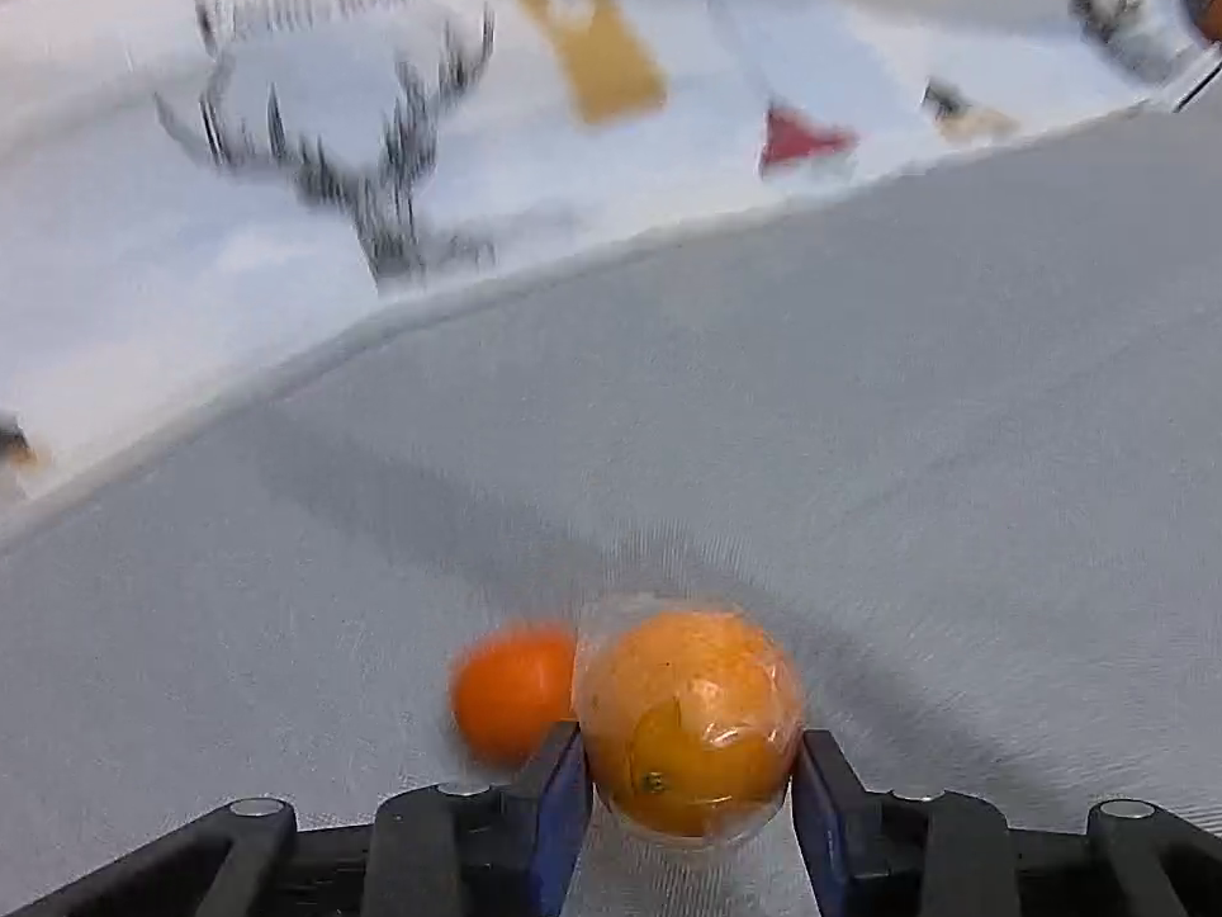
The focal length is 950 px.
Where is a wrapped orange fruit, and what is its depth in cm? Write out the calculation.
Location: (694, 724)
Opposite edges: (664, 612), (724, 833)
Apparent size = sqrt((724 - 664)**2 + (833 - 612)**2) = 229 px
True size ~ 3.4 cm
Depth = focal length * true size / apparent size = 950 * 3.4 / 229 = 14.1 cm
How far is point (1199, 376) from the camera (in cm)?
33.2
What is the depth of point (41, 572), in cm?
29.7
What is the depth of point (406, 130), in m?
0.462
